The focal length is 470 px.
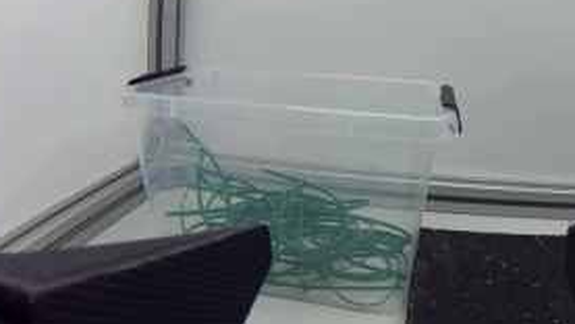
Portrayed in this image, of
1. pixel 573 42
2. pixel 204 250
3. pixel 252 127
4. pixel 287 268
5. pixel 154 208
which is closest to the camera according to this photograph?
pixel 204 250

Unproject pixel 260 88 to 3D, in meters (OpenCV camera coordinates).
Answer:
(-0.031, -0.081, 0.521)

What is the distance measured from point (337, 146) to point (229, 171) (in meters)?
0.093

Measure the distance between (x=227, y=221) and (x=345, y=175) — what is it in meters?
0.115

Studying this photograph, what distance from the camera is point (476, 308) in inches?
14.12

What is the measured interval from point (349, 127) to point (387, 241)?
0.324ft

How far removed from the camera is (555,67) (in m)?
0.528

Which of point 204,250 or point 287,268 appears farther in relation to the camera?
point 287,268

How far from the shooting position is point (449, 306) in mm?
364

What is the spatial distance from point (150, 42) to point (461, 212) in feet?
1.592

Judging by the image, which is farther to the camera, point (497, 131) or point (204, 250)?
point (497, 131)

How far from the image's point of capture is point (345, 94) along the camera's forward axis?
1.615ft

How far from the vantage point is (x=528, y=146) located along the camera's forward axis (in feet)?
1.869

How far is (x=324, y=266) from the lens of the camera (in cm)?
37.9

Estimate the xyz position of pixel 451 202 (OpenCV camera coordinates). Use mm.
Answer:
(210, 55, 583)

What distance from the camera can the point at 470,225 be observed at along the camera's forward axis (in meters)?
0.546

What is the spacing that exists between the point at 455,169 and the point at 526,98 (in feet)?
0.447

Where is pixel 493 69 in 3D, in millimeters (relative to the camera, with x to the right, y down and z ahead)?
(262, -118, 555)

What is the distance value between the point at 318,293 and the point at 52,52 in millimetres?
369

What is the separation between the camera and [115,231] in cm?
52.3

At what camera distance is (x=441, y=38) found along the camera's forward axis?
22.19 inches

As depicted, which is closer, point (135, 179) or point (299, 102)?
point (299, 102)

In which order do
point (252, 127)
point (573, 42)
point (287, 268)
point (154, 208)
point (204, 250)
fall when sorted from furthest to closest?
point (573, 42) > point (154, 208) > point (287, 268) > point (252, 127) > point (204, 250)
